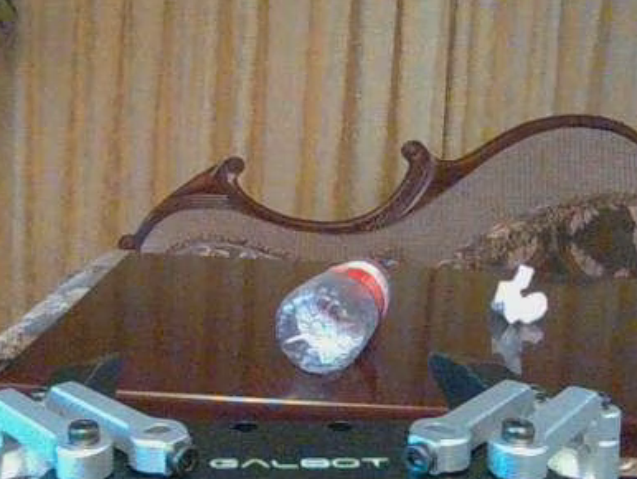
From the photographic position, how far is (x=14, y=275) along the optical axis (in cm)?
246.3

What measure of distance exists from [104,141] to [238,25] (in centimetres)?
68.4

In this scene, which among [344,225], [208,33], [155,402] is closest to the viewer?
[155,402]

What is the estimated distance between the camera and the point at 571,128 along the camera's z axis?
207.1 cm

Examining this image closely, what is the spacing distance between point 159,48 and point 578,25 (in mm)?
1615

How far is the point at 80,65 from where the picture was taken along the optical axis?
94.16 inches

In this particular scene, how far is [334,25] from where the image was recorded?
2.455m

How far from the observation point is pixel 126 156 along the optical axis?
8.123 feet

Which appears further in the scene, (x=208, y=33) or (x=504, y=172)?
(x=208, y=33)

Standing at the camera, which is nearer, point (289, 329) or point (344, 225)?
point (289, 329)

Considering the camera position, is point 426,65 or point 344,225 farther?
point 426,65

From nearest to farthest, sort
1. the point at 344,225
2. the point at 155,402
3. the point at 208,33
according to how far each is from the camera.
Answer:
the point at 155,402 < the point at 344,225 < the point at 208,33

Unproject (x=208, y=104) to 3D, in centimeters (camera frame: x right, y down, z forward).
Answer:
(-42.2, -51.7, 244.6)

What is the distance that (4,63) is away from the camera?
2344 millimetres

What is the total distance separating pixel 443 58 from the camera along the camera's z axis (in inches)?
98.70

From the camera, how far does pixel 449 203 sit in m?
2.052

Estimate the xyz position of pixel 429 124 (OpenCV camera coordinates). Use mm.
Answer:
(418, -439, 2516)

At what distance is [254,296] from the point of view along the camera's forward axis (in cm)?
66.8

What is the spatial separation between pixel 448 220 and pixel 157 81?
3.995 ft

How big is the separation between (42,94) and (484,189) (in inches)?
65.09

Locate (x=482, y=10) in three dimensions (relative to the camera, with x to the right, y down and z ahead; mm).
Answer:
(624, -878, 2530)

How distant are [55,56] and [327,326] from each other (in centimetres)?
228.5

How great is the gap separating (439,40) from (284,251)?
116.7 cm
